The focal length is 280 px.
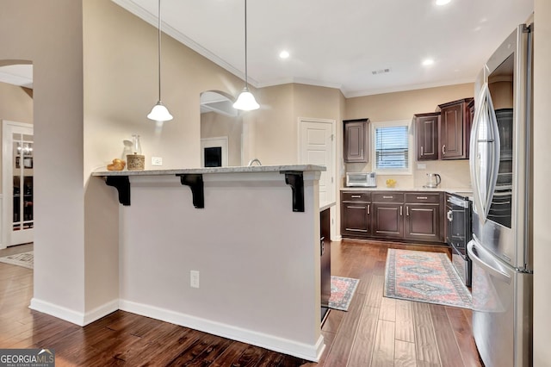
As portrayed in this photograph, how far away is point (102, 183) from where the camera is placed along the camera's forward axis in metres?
2.40

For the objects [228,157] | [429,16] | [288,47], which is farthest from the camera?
[228,157]

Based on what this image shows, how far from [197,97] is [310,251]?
2722mm

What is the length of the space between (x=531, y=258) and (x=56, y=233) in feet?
10.7

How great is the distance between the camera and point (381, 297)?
271 cm

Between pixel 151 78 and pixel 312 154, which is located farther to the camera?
pixel 312 154

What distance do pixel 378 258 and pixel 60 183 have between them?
3879 mm

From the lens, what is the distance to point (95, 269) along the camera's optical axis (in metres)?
2.34

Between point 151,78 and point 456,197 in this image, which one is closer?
point 151,78

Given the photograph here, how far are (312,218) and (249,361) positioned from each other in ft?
3.23

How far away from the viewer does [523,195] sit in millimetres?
1254

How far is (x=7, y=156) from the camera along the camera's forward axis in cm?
472

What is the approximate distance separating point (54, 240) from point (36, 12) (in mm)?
1998

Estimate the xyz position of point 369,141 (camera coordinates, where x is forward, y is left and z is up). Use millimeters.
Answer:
(5637, -1908, 845)

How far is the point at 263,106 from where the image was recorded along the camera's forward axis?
5.12 meters

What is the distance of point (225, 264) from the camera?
2.06 metres

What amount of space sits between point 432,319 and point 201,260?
6.37ft

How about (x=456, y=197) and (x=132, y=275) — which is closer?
(x=132, y=275)

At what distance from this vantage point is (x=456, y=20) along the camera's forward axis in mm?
3059

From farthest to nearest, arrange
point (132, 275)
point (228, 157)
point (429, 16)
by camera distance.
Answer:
point (228, 157)
point (429, 16)
point (132, 275)

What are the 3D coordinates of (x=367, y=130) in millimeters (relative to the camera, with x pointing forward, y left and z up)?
(5391, -1775, 1025)

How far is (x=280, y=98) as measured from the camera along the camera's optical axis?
4.99m

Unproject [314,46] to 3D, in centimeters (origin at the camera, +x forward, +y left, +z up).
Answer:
(366, -51, 180)
